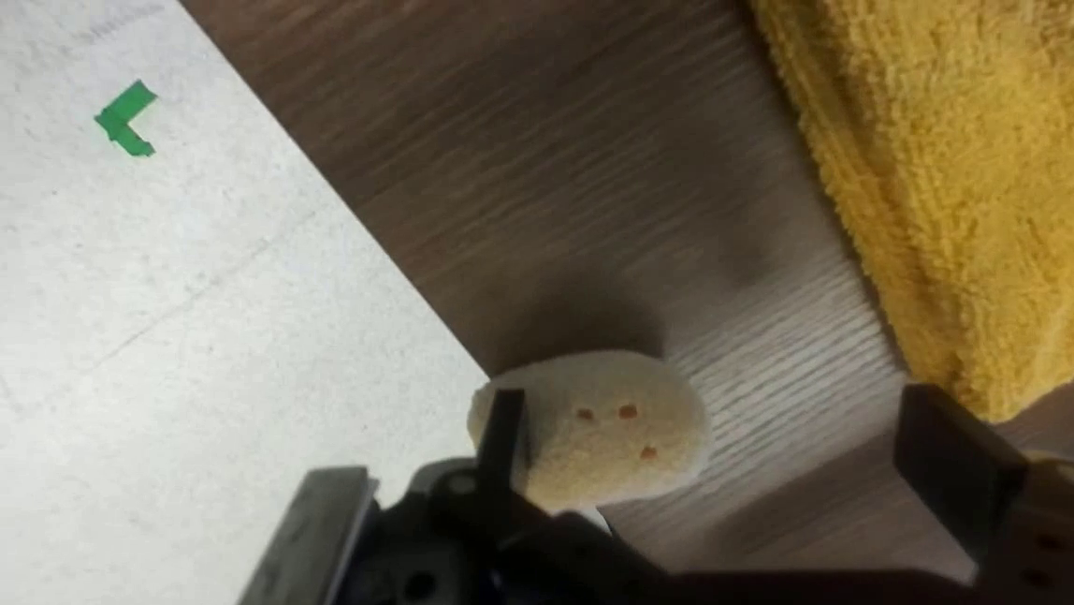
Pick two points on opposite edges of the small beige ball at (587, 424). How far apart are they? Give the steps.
Physical size ≈ 3.7 cm
Edges: (576, 353), (600, 505)
Apparent size = √((600 − 576)² + (505 − 353)²) = 154 px
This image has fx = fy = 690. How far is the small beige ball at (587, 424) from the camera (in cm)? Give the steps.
Depth = focal length × physical size / apparent size = 690 × 3.7 / 154 = 16.6 cm
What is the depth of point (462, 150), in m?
0.15
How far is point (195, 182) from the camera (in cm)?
77.5
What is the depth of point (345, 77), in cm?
13.9
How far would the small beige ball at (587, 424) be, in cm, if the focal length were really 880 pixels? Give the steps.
Depth = focal length × physical size / apparent size = 880 × 3.7 / 154 = 21.1 cm
